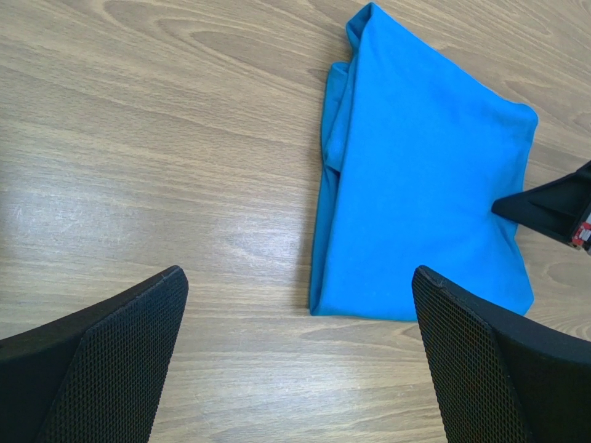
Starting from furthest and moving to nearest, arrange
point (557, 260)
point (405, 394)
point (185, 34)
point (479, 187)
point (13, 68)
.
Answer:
1. point (557, 260)
2. point (479, 187)
3. point (405, 394)
4. point (185, 34)
5. point (13, 68)

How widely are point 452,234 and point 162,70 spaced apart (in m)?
0.284

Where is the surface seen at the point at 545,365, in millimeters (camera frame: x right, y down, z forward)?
(41, 24, 63)

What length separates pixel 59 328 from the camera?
9.0cm

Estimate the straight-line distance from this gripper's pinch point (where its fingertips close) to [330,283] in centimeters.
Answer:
16.1

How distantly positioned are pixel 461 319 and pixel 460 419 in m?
0.027

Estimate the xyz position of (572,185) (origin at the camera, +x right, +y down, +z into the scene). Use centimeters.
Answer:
(25.7, -3.3, 35.7)

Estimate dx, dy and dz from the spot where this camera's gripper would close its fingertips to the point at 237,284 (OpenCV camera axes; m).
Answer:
(-0.043, 0.025, 0.142)

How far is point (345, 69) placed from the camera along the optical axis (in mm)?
339

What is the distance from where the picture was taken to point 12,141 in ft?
0.796

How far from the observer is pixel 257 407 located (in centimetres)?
28.7

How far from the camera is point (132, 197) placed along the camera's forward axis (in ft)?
0.875

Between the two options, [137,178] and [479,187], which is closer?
[137,178]

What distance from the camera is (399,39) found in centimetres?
34.6

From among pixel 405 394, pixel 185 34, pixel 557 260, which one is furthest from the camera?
pixel 557 260

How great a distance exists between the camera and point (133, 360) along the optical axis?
108 millimetres

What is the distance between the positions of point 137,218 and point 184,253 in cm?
3.8

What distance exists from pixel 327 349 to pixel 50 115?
0.250 meters

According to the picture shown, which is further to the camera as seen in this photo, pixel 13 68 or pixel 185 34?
pixel 185 34

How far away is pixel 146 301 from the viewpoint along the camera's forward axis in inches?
4.58

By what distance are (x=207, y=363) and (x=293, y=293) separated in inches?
3.14

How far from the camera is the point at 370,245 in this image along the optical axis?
0.329m

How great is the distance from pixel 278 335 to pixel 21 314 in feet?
0.529

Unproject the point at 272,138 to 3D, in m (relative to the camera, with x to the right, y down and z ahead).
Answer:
(-0.018, -0.065, 0.314)

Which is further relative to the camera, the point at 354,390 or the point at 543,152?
the point at 543,152

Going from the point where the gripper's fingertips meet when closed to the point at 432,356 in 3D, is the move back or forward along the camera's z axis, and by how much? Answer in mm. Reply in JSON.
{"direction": "back", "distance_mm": 25}

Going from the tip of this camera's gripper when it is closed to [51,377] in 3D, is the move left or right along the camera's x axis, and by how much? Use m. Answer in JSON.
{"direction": "left", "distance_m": 0.047}
